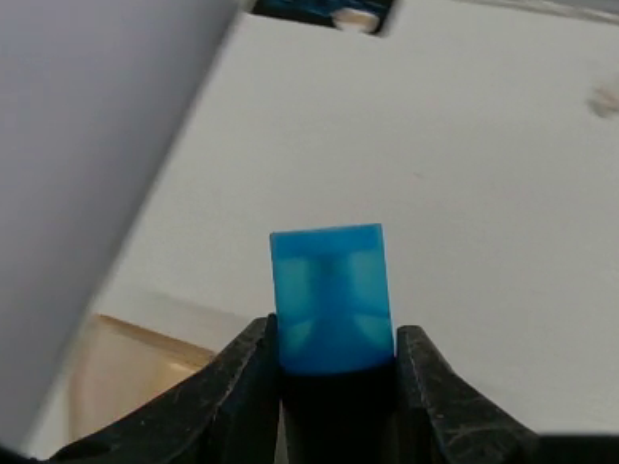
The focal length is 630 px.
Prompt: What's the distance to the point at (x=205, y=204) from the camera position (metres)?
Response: 0.421 metres

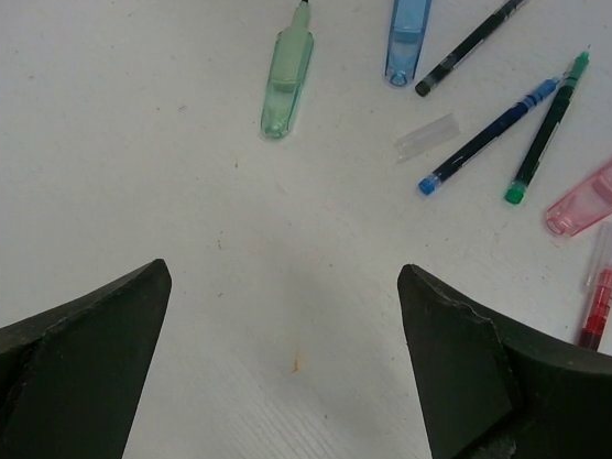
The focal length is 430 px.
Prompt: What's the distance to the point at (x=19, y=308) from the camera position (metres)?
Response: 0.288 metres

